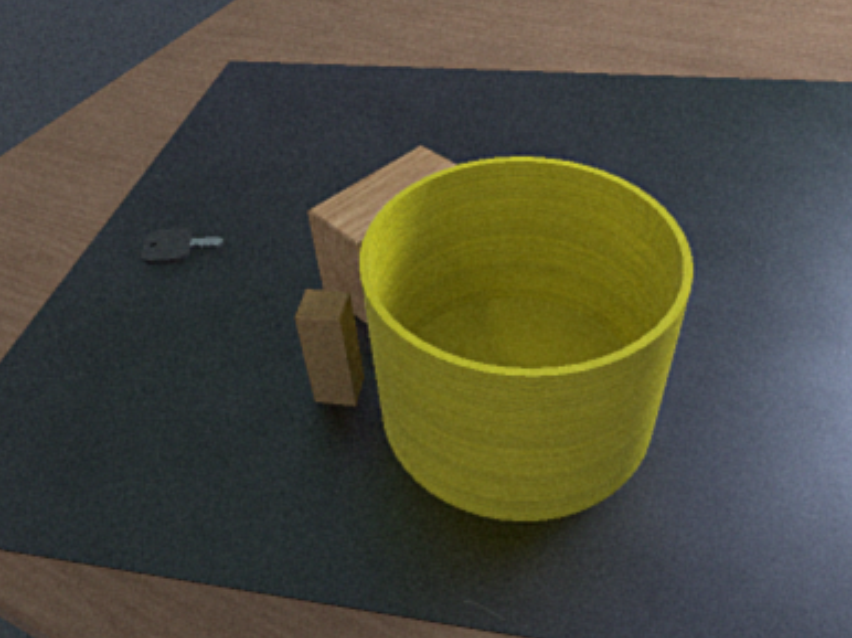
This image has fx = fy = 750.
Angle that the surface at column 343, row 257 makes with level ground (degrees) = 90
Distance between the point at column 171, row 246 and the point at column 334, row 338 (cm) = 17.1
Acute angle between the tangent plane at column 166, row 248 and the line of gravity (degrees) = 88
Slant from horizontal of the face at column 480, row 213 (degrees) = 90
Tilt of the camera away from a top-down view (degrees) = 44
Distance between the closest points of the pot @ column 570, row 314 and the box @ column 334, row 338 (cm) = 1.1
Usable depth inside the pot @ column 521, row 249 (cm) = 8.5
